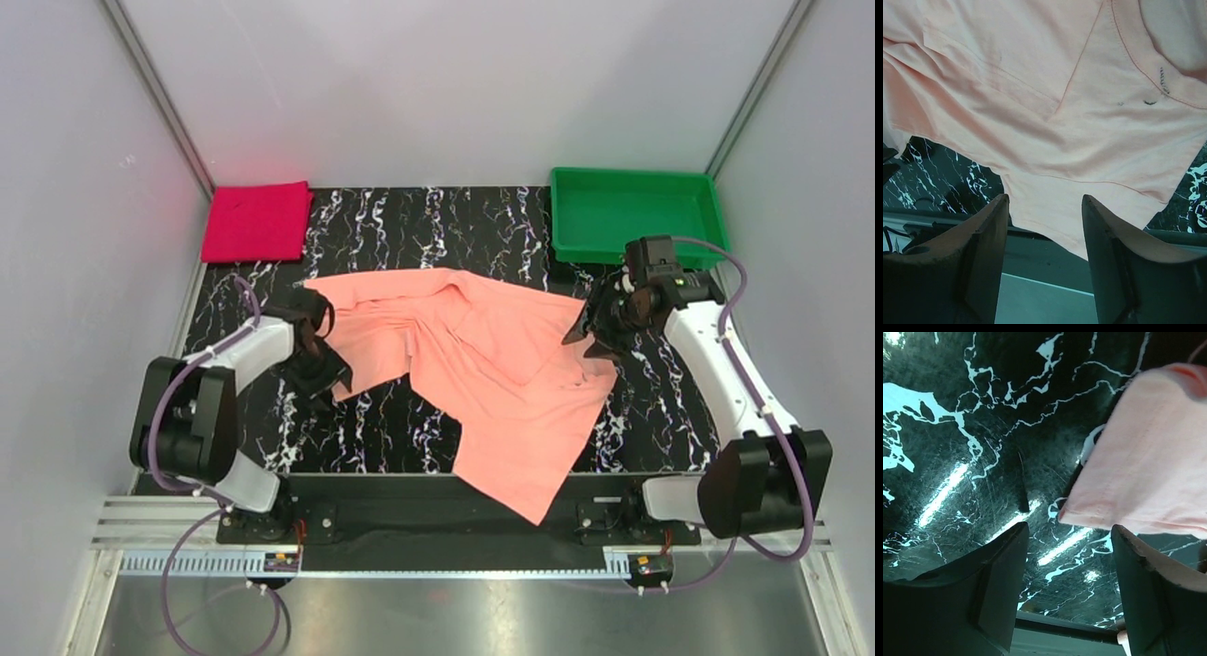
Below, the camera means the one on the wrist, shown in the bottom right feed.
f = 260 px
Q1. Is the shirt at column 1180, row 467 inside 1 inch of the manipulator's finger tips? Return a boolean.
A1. False

